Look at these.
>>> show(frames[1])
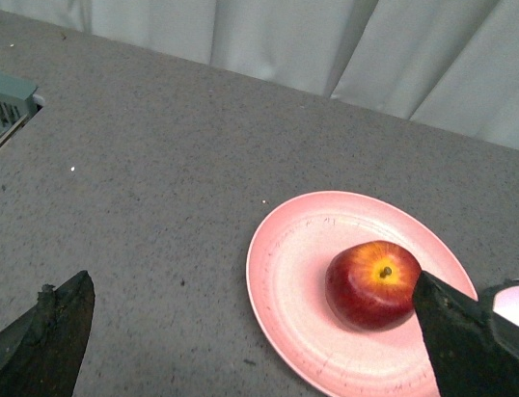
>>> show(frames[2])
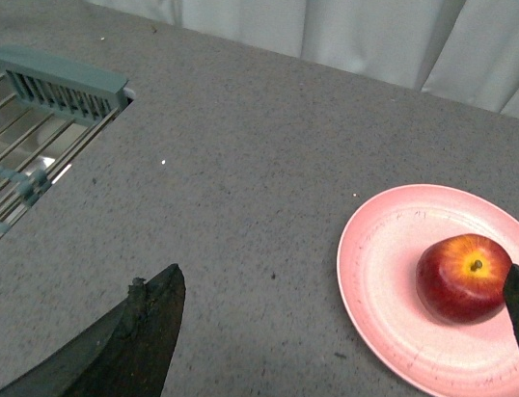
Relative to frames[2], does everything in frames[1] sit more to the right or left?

Left

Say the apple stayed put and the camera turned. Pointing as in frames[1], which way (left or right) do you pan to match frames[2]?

Left

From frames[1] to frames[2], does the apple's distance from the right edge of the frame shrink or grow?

Shrink

